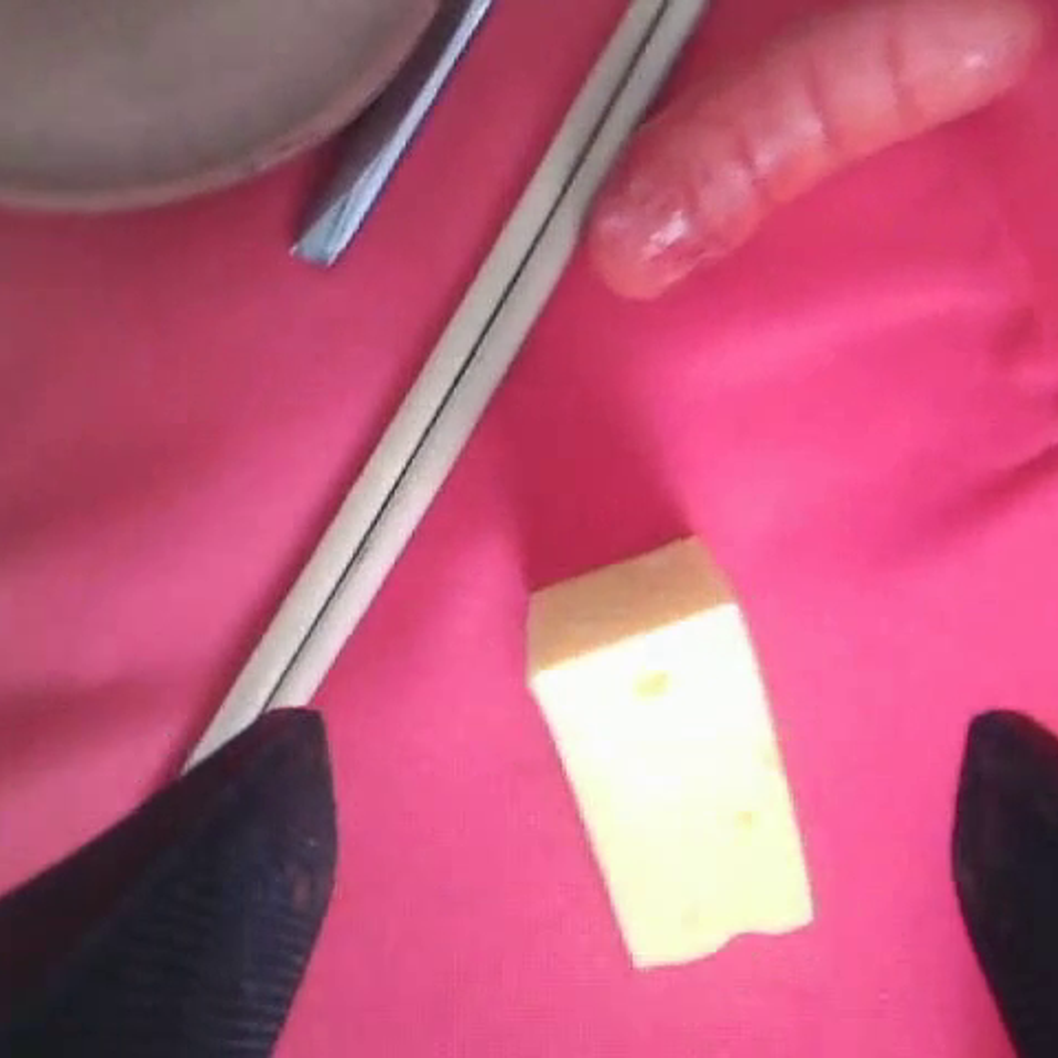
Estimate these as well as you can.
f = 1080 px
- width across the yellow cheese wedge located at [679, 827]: 3.2 centimeters.
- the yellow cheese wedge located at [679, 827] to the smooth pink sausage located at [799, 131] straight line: 12.1 centimeters.
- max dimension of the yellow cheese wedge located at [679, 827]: 6.5 centimeters.
